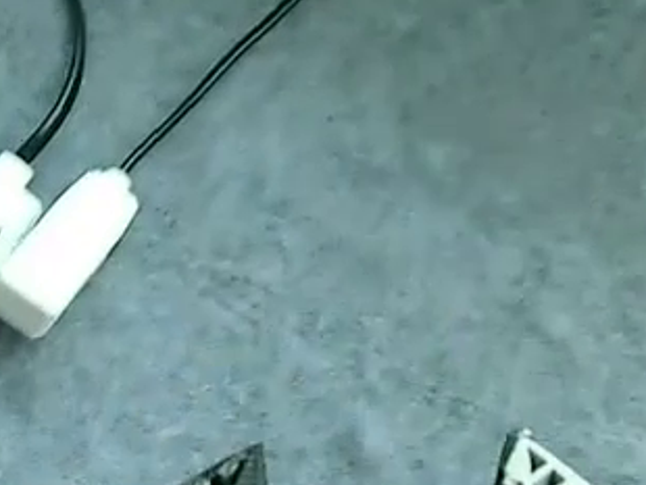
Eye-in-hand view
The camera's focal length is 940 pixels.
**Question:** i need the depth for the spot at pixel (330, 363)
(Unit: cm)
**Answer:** It's 31.3 centimetres away.

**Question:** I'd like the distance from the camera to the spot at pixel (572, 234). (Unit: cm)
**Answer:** It's roughly 34.6 centimetres from the lens.

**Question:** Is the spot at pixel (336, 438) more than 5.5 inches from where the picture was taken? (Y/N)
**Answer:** Y

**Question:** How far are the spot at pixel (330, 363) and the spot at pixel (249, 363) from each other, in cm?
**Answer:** It comes to 2.8 centimetres.

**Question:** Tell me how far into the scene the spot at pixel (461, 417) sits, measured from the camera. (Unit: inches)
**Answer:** That's 12.6 inches.

